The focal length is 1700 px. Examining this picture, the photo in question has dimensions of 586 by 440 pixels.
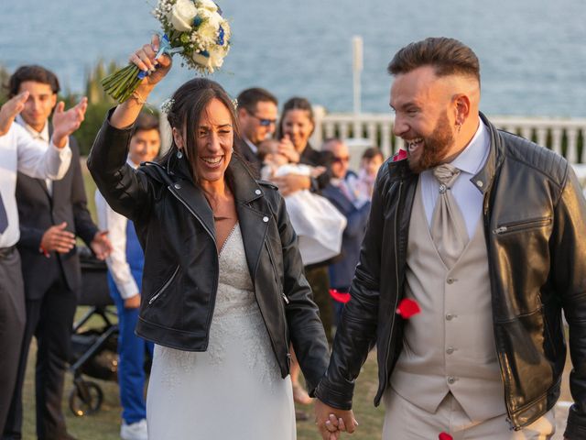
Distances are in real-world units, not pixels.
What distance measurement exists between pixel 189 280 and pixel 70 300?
4.17 metres

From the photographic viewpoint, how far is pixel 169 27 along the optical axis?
20.4ft

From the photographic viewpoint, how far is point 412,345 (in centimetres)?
601

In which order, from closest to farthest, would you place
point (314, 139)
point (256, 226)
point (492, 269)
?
point (492, 269)
point (256, 226)
point (314, 139)

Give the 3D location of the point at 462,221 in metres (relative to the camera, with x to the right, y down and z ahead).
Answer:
(0.58, 0.00, 5.75)

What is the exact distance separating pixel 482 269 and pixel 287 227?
1.38 meters

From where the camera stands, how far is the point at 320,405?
21.0 ft

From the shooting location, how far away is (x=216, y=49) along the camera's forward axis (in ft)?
21.0

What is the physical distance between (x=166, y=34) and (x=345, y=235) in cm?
696

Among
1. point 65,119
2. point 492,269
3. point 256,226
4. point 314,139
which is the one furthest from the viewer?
point 314,139

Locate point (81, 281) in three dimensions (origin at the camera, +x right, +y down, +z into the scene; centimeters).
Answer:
(-136, 40, 1090)

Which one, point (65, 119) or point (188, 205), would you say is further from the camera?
point (65, 119)

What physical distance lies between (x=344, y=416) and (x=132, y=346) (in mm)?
4380

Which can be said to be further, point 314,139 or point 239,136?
point 314,139

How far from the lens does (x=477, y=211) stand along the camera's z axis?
5740 millimetres

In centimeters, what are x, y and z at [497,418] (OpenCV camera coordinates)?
(70, 68, 581)

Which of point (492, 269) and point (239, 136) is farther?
point (239, 136)

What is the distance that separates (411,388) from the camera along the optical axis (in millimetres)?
6006

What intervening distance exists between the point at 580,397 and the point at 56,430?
17.6 feet

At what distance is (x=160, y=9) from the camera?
20.6 feet

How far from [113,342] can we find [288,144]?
1833mm

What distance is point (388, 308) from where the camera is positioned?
19.7ft

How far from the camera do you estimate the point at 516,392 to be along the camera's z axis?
18.4 feet
